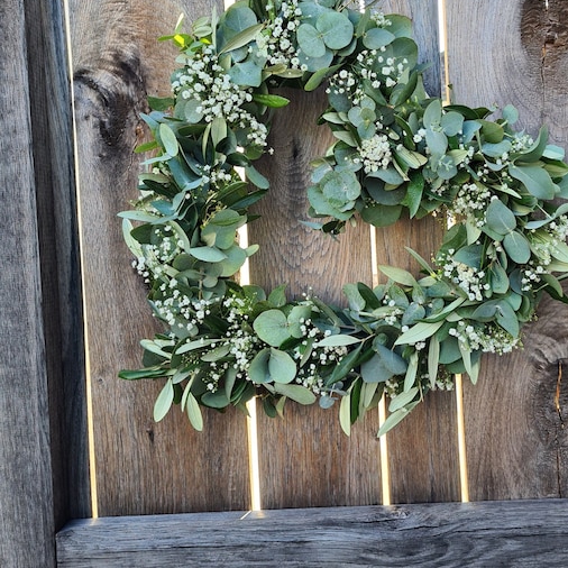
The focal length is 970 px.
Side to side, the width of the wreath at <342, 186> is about 397 millimeters.
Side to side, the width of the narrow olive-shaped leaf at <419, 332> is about 16 millimeters.
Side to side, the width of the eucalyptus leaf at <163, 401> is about 15 millimeters.
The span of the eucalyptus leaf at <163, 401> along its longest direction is 41 millimeters.
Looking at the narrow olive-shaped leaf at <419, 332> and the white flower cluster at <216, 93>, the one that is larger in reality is the white flower cluster.
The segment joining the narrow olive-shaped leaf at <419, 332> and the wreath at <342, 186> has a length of 149 millimeters.
